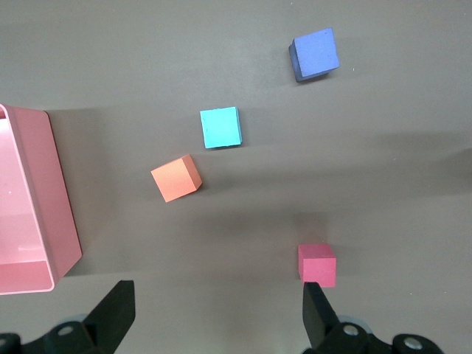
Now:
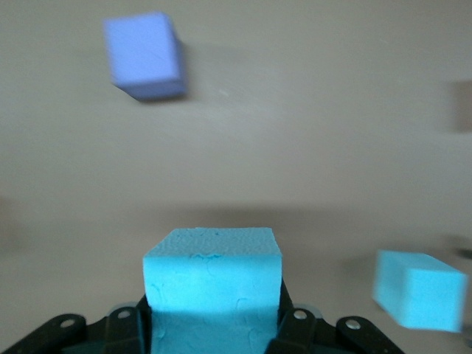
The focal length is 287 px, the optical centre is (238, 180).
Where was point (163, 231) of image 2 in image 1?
[318, 163]
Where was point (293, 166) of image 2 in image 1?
[401, 110]
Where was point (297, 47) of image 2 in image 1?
[401, 28]
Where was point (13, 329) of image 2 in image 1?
[231, 233]
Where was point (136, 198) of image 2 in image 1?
[300, 144]
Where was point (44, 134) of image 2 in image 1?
[240, 111]
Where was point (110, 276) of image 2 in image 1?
[287, 195]
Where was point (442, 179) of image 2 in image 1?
out of view
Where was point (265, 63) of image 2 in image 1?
[379, 43]
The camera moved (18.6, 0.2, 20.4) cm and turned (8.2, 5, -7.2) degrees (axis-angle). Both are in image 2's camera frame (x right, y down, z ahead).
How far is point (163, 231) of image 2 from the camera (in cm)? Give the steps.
Same point in image 1: (318, 163)
Lens distortion: small
Corrected for the turn = (318, 163) rotated by (-8.2, -5, 7.2) degrees = (291, 212)
Parallax in x = 291 − 163 = 128 px
Pixels from centre = 291 − 238 = 53 px
Depth = (focal length × move right − pixels from centre × move ahead) ÷ parallax = (287 × 18.6 − 53 × 20.4) ÷ 128 = (5338.2 − 1081.2) ÷ 128 = 4257 ÷ 128 = 33.3 cm
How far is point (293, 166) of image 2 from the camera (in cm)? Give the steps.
Same point in image 1: (401, 110)
Lens distortion: small
Corrected for the turn = (401, 110) rotated by (-8.2, -5, 7.2) degrees = (371, 172)
Parallax in x = 371 − 293 = 78 px
Pixels from centre = 371 − 238 = 133 px
Depth = (focal length × move right − pixels from centre × move ahead) ÷ parallax = (287 × 18.6 − 133 × 20.4) ÷ 78 = (5338.2 − 2713.2) ÷ 78 = 2625 ÷ 78 = 33.7 cm
